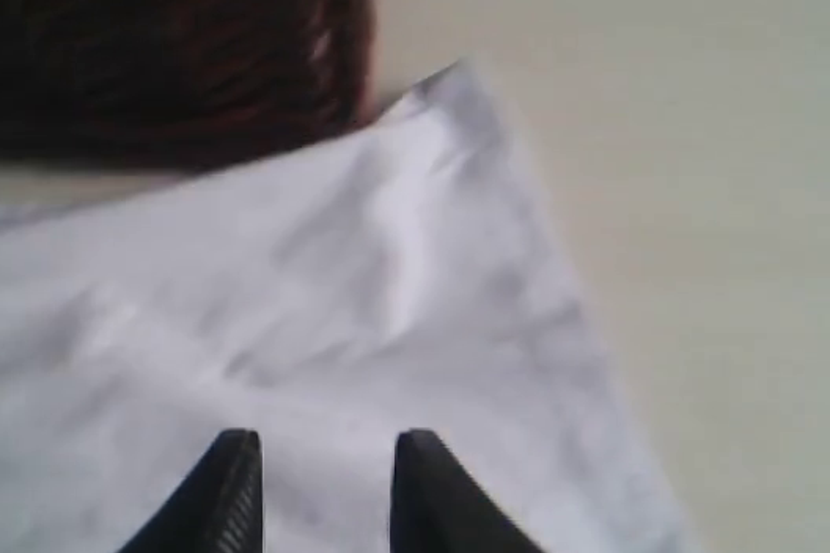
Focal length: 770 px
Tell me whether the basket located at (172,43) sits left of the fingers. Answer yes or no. Yes
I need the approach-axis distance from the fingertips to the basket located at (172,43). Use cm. Approx. 15.0 centimeters
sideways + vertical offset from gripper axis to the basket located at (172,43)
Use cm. 4.5 centimeters to the left and 5.4 centimeters up
